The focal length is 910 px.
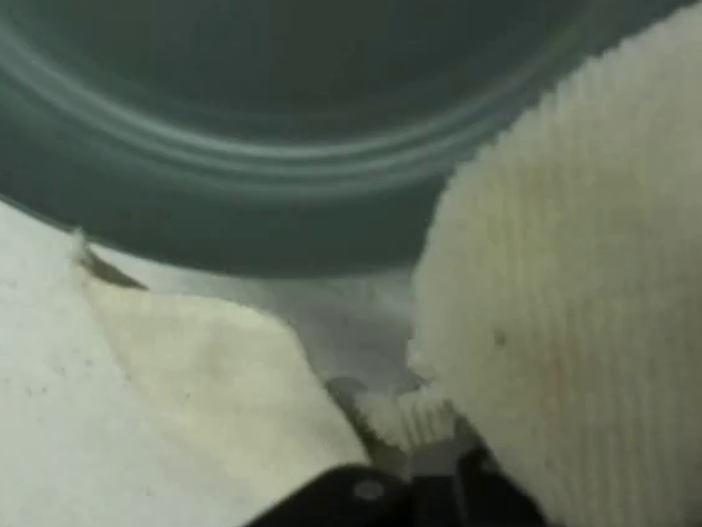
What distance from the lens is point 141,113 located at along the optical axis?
0.257 meters

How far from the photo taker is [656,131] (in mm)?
124

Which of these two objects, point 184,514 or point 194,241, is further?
point 184,514

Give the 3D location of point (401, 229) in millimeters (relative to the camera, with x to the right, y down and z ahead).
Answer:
(13, -9, 244)

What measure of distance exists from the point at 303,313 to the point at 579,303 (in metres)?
0.185

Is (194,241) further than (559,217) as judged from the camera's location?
Yes

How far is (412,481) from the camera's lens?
0.428 feet

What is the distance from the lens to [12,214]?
0.962 ft

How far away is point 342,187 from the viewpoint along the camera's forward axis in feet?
0.832

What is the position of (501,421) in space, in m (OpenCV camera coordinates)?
(0.021, 0.022, 0.126)

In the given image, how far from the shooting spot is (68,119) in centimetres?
25.6

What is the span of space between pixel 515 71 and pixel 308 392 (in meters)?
0.101

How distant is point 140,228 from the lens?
25.5cm

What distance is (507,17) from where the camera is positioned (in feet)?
0.756

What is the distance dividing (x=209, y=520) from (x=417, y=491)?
0.859 ft

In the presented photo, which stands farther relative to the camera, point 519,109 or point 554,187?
point 519,109

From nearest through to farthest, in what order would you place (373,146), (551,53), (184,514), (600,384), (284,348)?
1. (600,384)
2. (284,348)
3. (551,53)
4. (373,146)
5. (184,514)

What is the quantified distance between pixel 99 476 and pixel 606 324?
0.288 meters

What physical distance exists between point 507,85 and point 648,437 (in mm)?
138

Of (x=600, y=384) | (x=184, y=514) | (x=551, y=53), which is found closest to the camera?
(x=600, y=384)

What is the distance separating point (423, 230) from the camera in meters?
0.242

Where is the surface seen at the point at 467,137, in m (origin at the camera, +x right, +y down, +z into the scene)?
(0.031, -0.033, 0.242)

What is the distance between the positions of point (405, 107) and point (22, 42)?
105 mm
